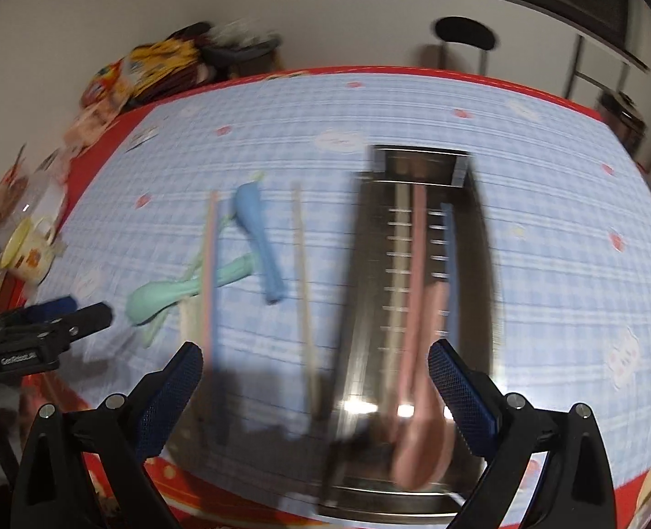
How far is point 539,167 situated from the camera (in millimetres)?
260

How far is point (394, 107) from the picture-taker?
34.9 cm

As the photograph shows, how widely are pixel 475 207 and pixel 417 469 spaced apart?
0.643ft

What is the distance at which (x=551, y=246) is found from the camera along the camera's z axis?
20.8cm

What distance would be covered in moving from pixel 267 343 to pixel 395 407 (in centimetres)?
10.6

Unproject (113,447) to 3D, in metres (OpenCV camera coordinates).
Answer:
(-0.050, 0.044, 0.042)

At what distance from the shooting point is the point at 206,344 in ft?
0.682

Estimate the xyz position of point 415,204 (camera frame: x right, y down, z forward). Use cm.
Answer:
(8.4, -5.6, 25.1)

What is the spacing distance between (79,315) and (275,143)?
29.9 cm

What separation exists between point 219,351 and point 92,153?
0.696 metres

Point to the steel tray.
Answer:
(360,278)

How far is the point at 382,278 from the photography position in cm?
22.0

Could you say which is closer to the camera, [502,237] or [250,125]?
[502,237]

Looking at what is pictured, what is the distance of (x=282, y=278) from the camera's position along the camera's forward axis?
234 millimetres

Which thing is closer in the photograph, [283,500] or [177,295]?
[283,500]

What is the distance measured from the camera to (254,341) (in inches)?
8.26

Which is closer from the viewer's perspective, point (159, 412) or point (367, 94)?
point (159, 412)

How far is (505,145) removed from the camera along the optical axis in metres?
0.284
